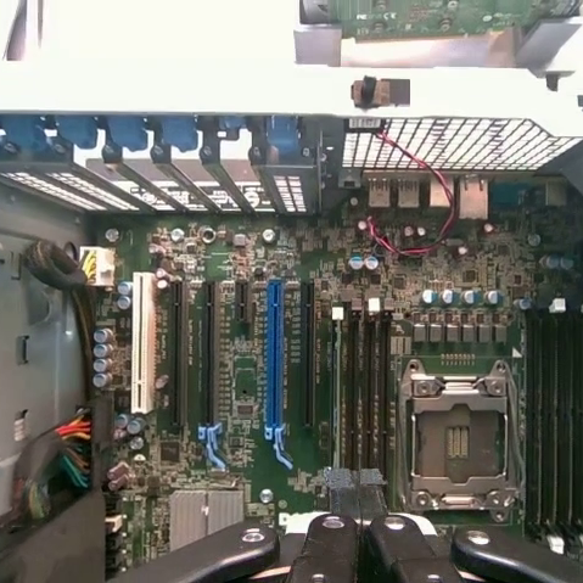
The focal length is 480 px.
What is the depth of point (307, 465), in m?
0.307
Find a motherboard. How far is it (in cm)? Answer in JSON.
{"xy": [274, 352], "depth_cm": 29.9}
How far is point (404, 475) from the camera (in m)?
0.305
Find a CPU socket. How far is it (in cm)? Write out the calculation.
Position in the image: (460, 447)
Endpoints: (459, 508), (461, 374)
Apparent size = √((461 - 459)² + (508 - 374)²) = 134 px
Physical size ≈ 8.5 cm
Depth = focal length · physical size / apparent size = 480 · 8.5 / 134 = 30.4 cm
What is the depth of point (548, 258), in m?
0.305
